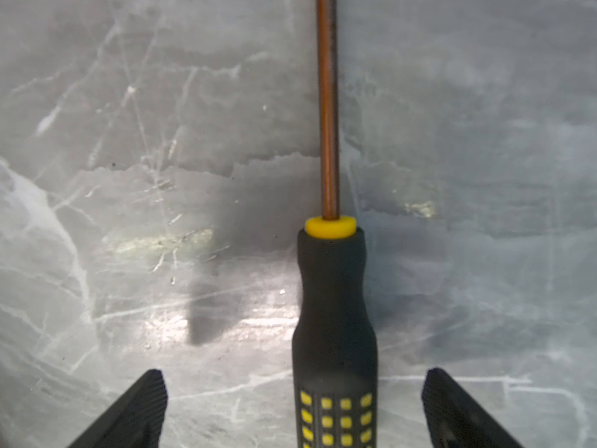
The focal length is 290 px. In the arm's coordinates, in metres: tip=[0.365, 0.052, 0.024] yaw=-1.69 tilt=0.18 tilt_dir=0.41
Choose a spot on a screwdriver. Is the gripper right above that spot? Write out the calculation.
Screwdriver: pixel (333, 339)
Spot straight below the gripper: (298, 385)
Error right in the picture ≈ 0.009 m
Error up in the picture ≈ 0.023 m
Picture right, in the arm's axes = (cos(yaw), sin(yaw)) = (cos(-1.69), sin(-1.69)) = (-0.119, -0.993)
Picture up, in the arm's axes = (-sin(yaw), cos(yaw)) = (0.993, -0.119)
Move = error right × picture right + error up × picture up = 0.009 × (-0.119, -0.993) + 0.023 × (0.993, -0.119) = (0.022, -0.012) m
New position = tip + move = (0.365, 0.052) + (0.022, -0.012) = (0.387, 0.040) m
Length of the move = √(0.022² + (-0.012)²) = 0.025 m
Lined up (within 0.02 m)? 0.025 ≥ 0.02, so no
